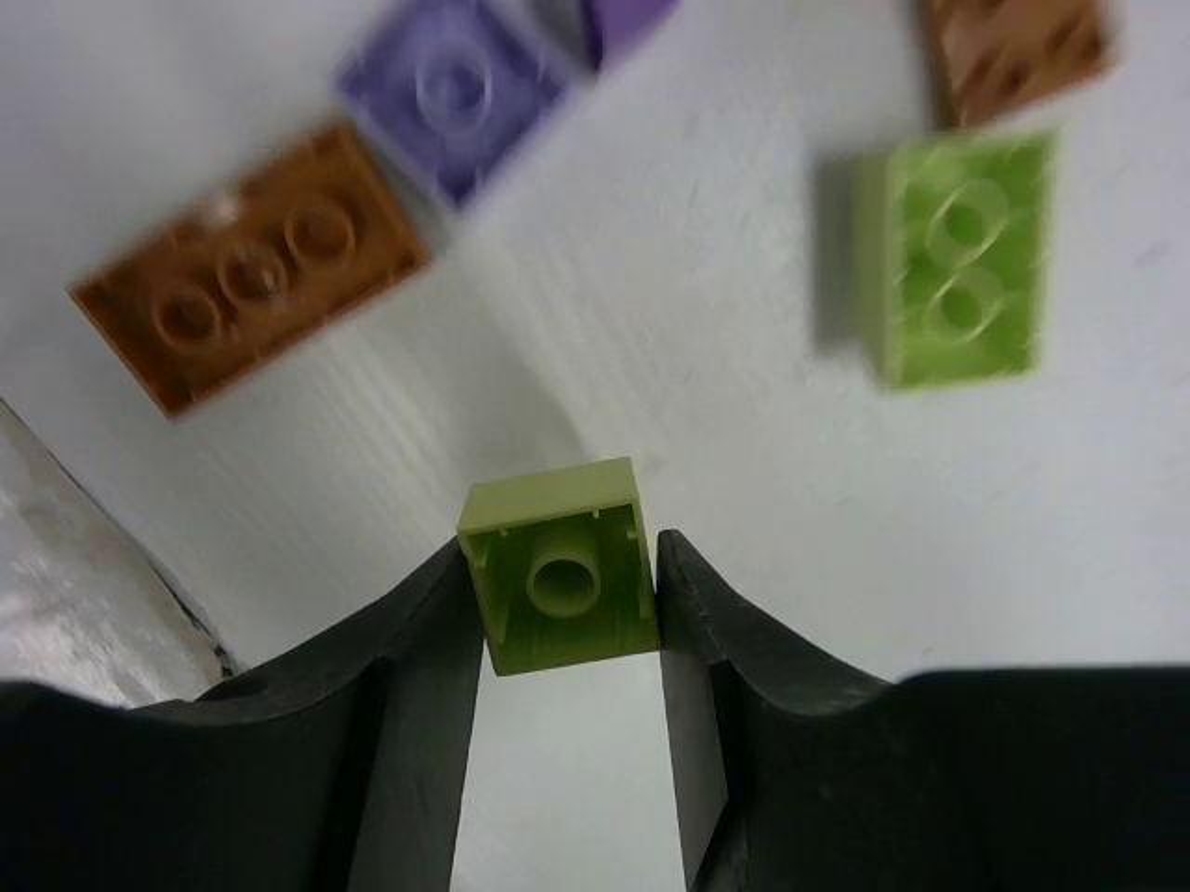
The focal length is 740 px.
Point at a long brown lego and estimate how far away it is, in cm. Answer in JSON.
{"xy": [307, 236], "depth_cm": 14.4}
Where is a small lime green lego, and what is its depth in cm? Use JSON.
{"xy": [551, 539], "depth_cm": 13.6}
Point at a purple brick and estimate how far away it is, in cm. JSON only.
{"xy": [449, 82], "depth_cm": 12.7}
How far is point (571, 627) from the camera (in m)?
0.143
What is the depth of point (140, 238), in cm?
15.1
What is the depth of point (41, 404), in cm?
16.0
